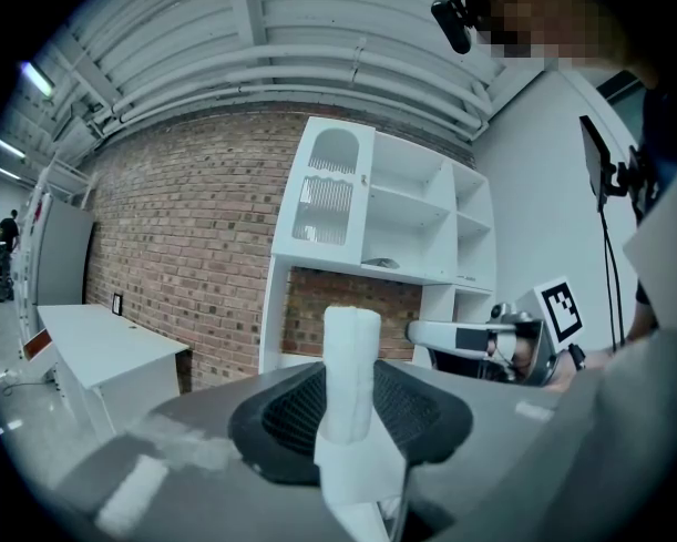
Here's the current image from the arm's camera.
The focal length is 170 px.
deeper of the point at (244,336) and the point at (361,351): The point at (244,336)
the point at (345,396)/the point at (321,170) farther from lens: The point at (321,170)
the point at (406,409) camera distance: 0.072 m
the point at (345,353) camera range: 0.100 m
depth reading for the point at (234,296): 0.788 m
